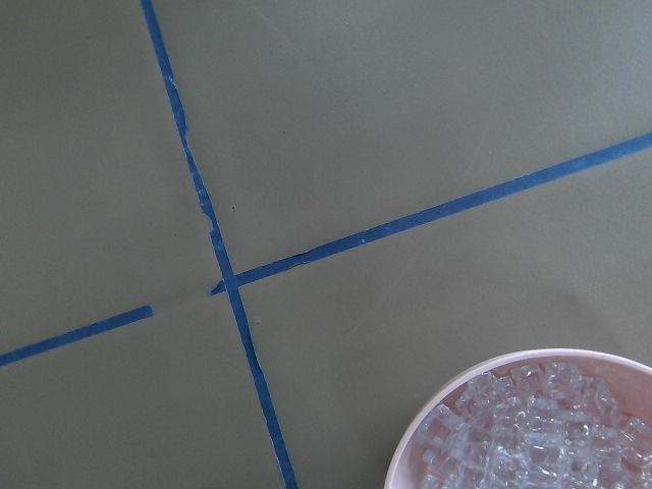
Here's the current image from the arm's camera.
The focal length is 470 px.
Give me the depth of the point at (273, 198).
15.1 in.
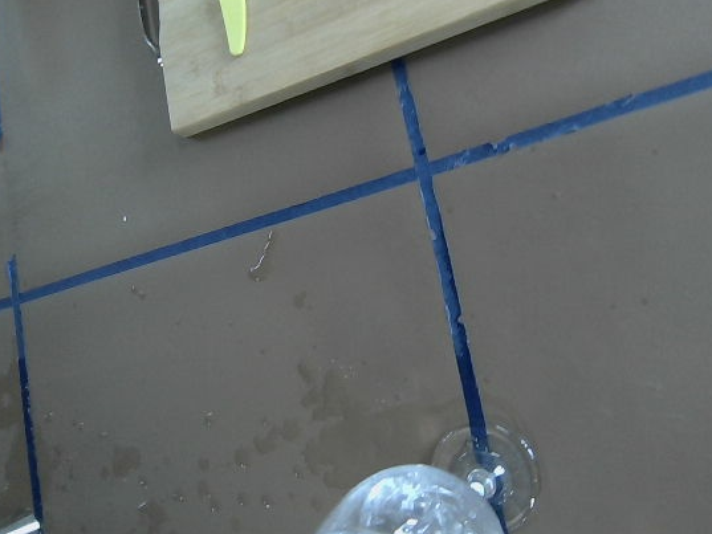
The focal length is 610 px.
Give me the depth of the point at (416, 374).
16.2 in.
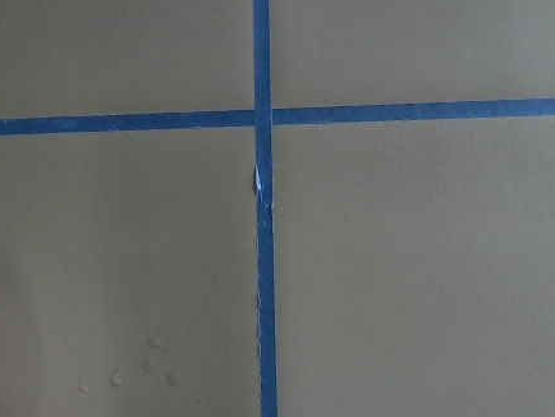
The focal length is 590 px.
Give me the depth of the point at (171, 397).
14.5 in.
